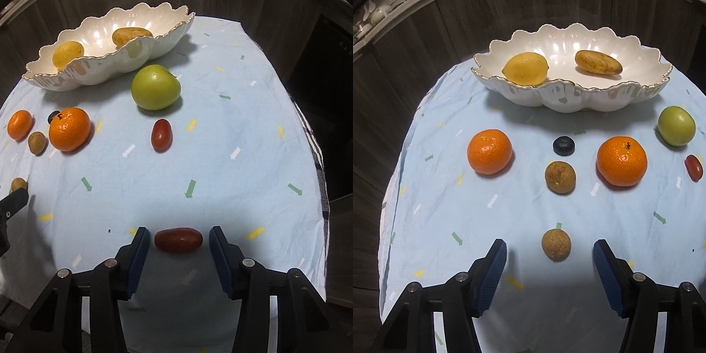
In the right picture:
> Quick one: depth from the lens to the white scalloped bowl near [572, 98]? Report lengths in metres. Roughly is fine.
Looks like 0.14 metres.
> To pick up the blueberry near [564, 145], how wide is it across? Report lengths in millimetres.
Roughly 22 millimetres.
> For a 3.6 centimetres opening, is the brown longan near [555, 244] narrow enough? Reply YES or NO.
YES.
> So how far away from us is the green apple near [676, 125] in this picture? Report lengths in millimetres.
144 millimetres, roughly.
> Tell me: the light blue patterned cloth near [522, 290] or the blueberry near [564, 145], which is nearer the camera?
The light blue patterned cloth is nearer the lens.
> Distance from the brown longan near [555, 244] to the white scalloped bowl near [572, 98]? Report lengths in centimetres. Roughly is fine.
Around 13 centimetres.
